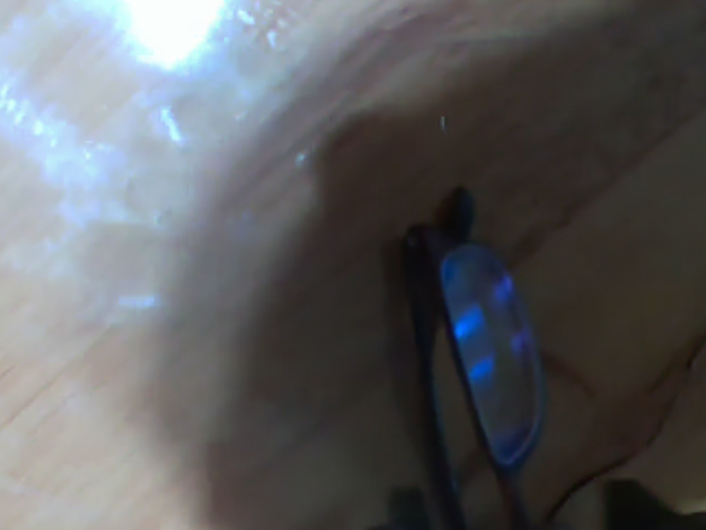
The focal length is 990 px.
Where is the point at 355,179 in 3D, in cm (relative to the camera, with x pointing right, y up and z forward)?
(0.0, 1.9, 22.2)

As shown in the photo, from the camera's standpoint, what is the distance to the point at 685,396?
0.241m

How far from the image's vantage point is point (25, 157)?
213 mm

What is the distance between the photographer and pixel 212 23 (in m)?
0.212

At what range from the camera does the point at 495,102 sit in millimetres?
222

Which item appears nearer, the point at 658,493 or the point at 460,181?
the point at 460,181

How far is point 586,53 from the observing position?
22.2 cm

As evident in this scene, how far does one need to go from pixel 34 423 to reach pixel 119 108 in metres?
0.074

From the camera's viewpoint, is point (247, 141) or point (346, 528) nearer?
point (247, 141)

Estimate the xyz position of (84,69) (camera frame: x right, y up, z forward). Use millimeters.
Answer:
(-57, 41, 211)

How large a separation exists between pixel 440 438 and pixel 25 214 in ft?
0.354

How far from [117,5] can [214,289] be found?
2.52 inches

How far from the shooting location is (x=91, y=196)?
0.216 m

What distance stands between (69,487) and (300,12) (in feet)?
0.392

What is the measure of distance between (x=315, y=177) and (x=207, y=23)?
0.131 feet

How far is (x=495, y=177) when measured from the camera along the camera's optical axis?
0.225 m

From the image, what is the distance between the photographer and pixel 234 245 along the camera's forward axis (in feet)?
0.727

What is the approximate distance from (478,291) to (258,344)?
5.2 centimetres

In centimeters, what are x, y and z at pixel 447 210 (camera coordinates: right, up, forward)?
(2.1, 1.2, 22.6)

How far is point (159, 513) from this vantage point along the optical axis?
232mm
